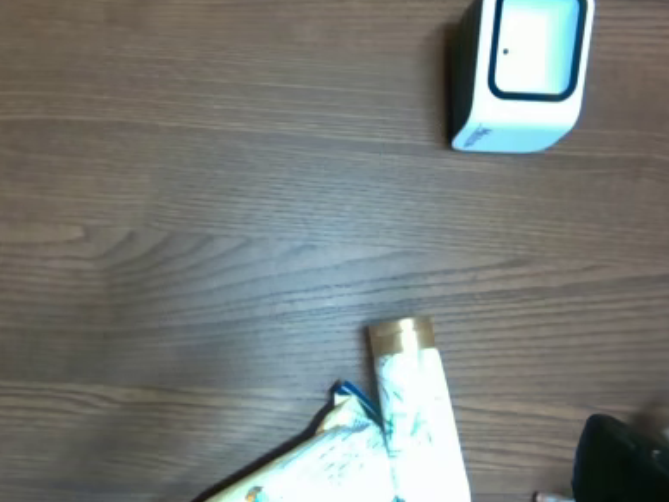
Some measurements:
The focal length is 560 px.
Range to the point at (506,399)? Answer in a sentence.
The distance from the camera to the point at (506,399) is 0.483 m.
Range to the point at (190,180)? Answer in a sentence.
The distance from the camera to the point at (190,180) is 0.450 m.
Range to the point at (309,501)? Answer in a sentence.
The distance from the camera to the point at (309,501) is 0.399 m.
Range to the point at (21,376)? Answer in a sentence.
The distance from the camera to the point at (21,376) is 0.403 m.
